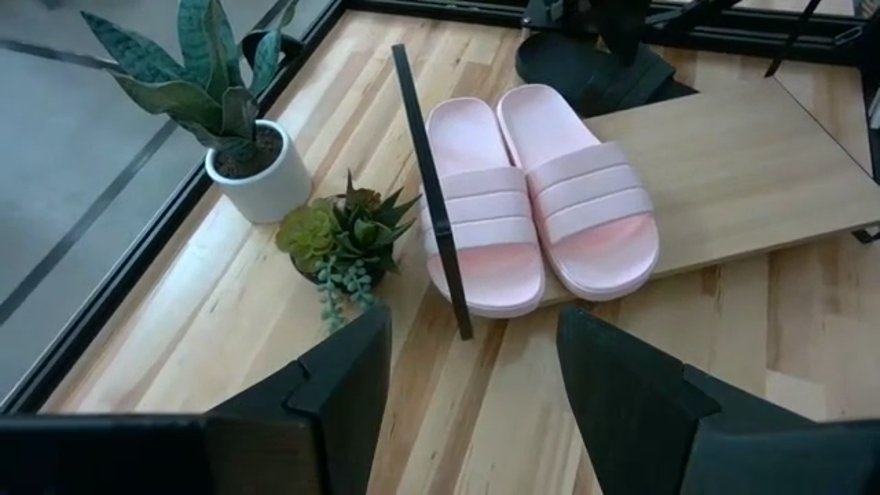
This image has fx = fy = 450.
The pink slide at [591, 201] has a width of 0.091 m.
